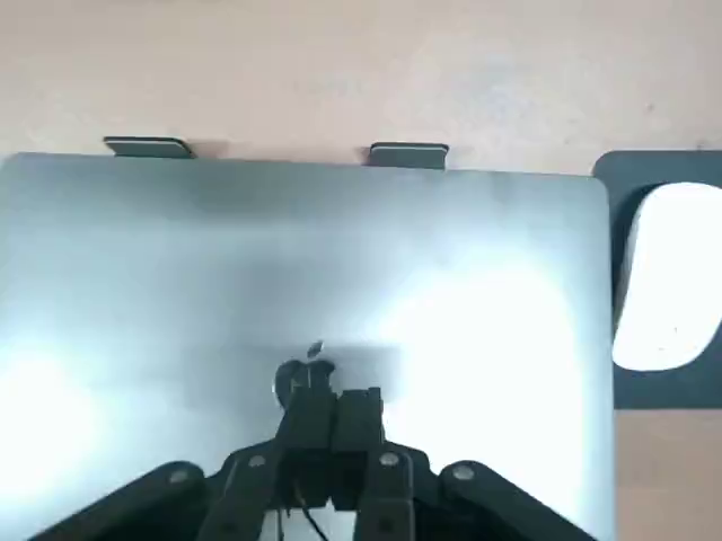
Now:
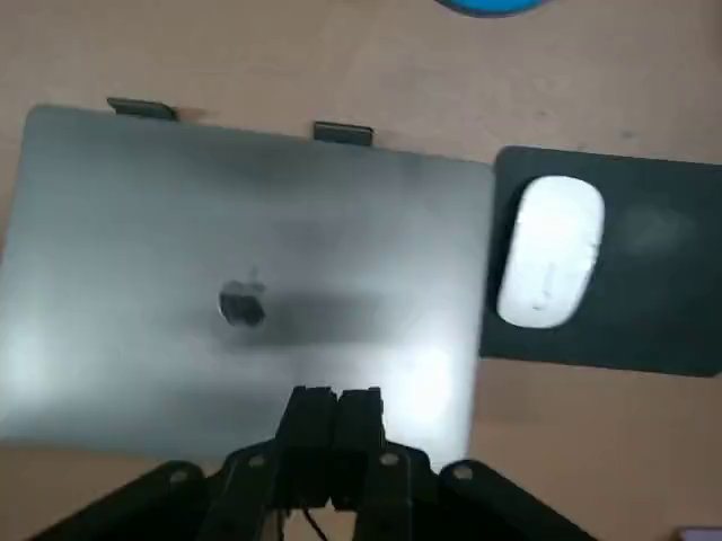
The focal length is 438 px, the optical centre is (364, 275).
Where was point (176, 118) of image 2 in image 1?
[192, 154]
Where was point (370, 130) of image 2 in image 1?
[444, 147]
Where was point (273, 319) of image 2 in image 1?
hidden
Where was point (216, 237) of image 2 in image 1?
[260, 302]
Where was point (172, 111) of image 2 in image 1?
[186, 145]
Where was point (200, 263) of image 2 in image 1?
[242, 339]
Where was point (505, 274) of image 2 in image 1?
[622, 311]
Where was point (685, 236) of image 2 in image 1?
out of view
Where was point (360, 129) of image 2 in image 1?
[431, 147]
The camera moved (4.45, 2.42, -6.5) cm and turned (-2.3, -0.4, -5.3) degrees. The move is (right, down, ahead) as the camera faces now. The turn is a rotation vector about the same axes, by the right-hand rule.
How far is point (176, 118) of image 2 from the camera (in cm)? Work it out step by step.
In image 1: (192, 154)
Lens distortion: small
Without the rotation = (192, 154) rotated by (2.3, 0.4, 5.3) degrees = (206, 120)
Disparity in x = 206 − 176 = 30 px
Pixels from centre = 206 − 364 = -158 px
Depth = (focal length × move right − pixels from centre × move ahead) / disparity = (438 × 4.45 − (-158) × (-6.5)) / 30 = (1949.1 − 1027) / 30 = 922.1 / 30 = 30.7 cm
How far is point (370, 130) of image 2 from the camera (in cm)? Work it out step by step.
In image 1: (444, 147)
Lens distortion: small
Without the rotation = (444, 147) rotated by (2.3, 0.4, 5.3) degrees = (461, 136)
Disparity in x = 461 − 370 = 91 px
Pixels from centre = 461 − 364 = 97 px
Depth = (focal length × move right − pixels from centre × move ahead) / disparity = (438 × 4.45 − 97 × (-6.5)) / 91 = (1949.1 − (-630.5)) / 91 = 2579.6 / 91 = 28.3 cm
